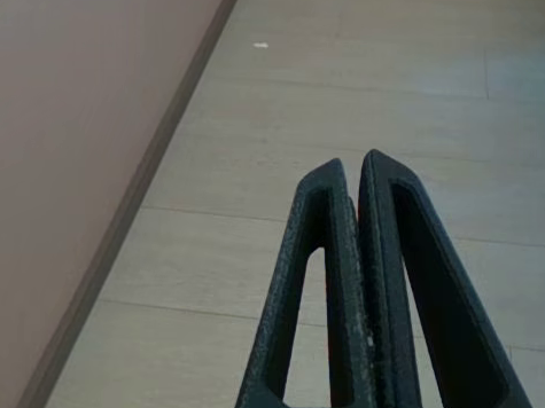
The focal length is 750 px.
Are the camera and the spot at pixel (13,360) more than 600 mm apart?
yes
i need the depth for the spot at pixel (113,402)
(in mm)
By my estimate, the spot at pixel (113,402) is 919 mm from the camera.
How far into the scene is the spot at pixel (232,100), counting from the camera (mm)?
Looking through the camera, the spot at pixel (232,100) is about 1430 mm away.
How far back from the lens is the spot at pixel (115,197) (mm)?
The depth of the spot at pixel (115,197) is 1115 mm.
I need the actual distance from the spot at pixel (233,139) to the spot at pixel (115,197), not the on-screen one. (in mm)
The spot at pixel (233,139) and the spot at pixel (115,197) are 291 mm apart.
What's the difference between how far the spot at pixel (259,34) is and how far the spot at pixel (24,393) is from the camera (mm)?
Measured from the camera, the spot at pixel (259,34) sits behind the spot at pixel (24,393) by 739 mm.
